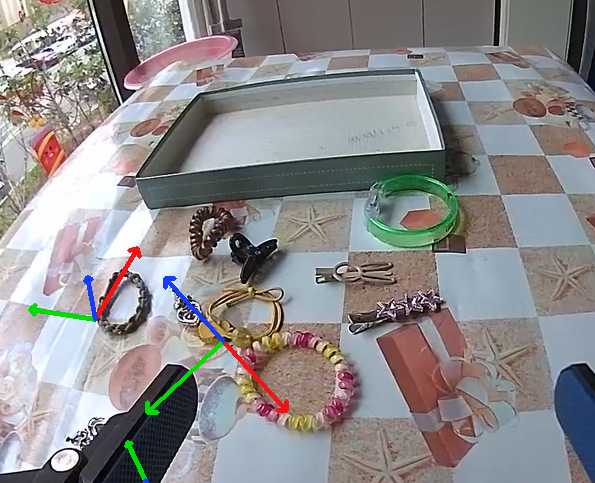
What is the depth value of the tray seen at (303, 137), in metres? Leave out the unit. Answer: 0.455
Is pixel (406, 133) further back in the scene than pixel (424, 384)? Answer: yes
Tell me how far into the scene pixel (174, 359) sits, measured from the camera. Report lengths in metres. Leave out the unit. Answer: 0.271
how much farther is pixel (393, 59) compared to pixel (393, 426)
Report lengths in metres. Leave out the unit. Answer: 0.413
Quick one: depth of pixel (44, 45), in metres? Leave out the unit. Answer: 0.990
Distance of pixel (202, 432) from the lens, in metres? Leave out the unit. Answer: 0.228
